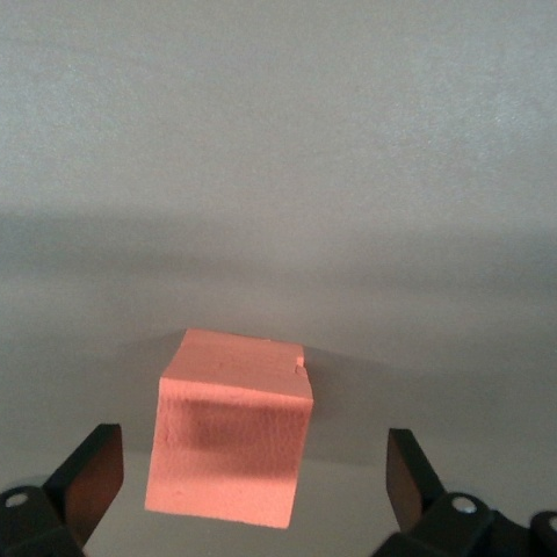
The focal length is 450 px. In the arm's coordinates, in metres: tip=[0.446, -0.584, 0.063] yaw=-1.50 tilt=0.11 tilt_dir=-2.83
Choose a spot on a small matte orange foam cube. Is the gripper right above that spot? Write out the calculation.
Small matte orange foam cube: pixel (234, 393)
Where the gripper would land: (255, 449)
Gap right in the picture ≈ -0.006 m
Gap up in the picture ≈ 0.022 m
Picture right, in the arm's axes = (cos(yaw), sin(yaw)) = (cos(-1.50), sin(-1.50)) = (0.071, -0.997)
Picture up, in the arm's axes = (-sin(yaw), cos(yaw)) = (0.997, 0.071)
Move = gap right × picture right + gap up × picture up = -0.006 × (0.071, -0.997) + 0.022 × (0.997, 0.071) = (0.022, 0.008) m
Goal = tip + move = (0.446, -0.584) + (0.022, 0.008) = (0.468, -0.576) m
Length of the move = √(0.022² + 0.008²) = 0.023 m
Lined up (within 0.02 m)? 0.023 ≥ 0.02, so no
